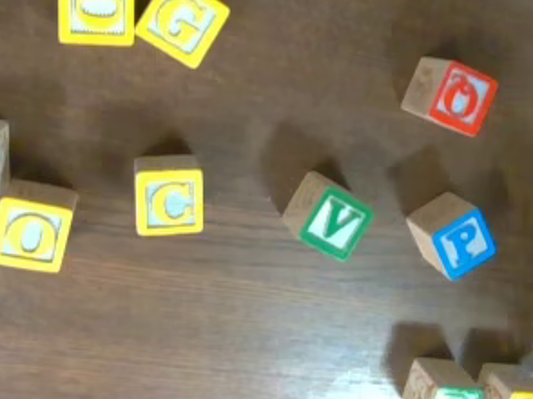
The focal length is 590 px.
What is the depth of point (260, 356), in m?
0.33
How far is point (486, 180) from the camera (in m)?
0.34
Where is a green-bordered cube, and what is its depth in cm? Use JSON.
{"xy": [330, 216], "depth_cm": 28.8}
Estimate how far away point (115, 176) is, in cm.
28.9
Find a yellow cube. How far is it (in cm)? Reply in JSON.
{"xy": [185, 17], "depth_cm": 25.2}
